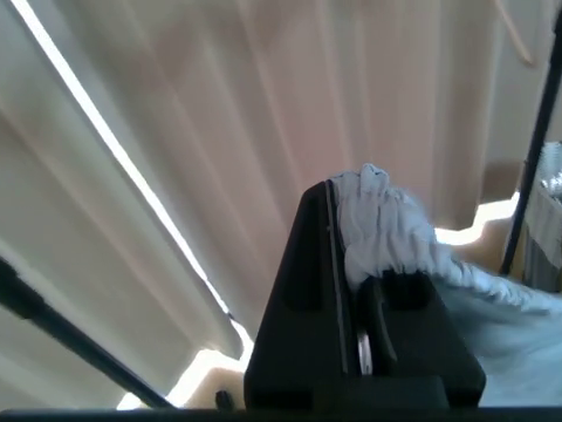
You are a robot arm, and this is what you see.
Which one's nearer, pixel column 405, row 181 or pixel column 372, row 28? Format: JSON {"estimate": "pixel column 372, row 28"}
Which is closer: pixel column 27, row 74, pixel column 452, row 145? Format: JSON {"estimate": "pixel column 27, row 74"}
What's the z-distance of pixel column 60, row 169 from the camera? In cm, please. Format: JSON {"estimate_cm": 66.6}
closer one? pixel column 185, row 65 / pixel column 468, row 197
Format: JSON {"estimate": "pixel column 185, row 65"}
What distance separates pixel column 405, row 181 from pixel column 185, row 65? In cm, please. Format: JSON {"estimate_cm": 61.0}
